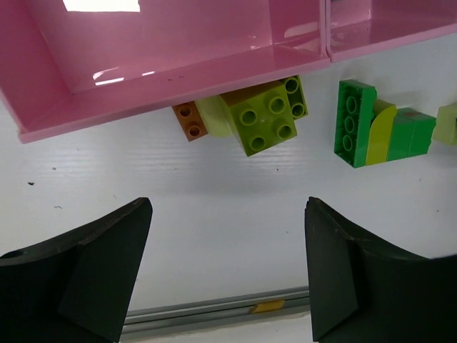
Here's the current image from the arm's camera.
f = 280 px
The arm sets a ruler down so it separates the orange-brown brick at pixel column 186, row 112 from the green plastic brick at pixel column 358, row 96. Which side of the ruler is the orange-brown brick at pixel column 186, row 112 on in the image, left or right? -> left
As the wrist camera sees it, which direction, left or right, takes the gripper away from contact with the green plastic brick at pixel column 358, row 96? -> left
